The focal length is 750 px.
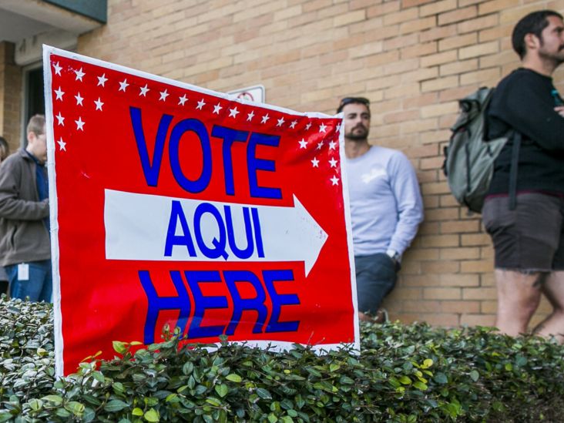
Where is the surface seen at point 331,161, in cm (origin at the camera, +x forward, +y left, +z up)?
(312, -21, 21)

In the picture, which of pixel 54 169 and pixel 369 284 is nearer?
pixel 54 169

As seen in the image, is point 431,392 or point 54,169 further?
point 431,392

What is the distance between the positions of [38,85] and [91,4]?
1752 millimetres

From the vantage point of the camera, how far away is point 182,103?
2.57 meters

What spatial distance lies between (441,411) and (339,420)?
1.95ft

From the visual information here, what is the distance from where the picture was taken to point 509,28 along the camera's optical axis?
17.5 ft

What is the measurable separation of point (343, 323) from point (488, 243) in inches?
105

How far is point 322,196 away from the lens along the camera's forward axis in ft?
9.97

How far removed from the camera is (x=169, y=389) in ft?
6.80

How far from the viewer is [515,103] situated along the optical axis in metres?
4.50

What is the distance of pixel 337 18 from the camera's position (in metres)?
6.20

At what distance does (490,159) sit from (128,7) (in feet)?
15.1

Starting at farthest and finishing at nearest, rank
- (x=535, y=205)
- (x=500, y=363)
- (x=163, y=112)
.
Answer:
(x=535, y=205)
(x=500, y=363)
(x=163, y=112)

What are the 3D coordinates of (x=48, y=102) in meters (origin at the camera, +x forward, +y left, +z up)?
(2.16, 0.68, 0.32)

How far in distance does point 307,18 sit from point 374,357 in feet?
13.7

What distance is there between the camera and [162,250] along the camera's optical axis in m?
2.40

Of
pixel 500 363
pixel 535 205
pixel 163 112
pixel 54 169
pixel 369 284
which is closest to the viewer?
pixel 54 169

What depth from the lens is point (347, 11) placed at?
20.1 ft

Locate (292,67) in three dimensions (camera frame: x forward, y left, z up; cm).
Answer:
(645, -9, 124)

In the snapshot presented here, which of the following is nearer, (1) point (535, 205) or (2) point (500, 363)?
(2) point (500, 363)

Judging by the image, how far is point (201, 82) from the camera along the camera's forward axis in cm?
702

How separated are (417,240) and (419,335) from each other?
1.90 m
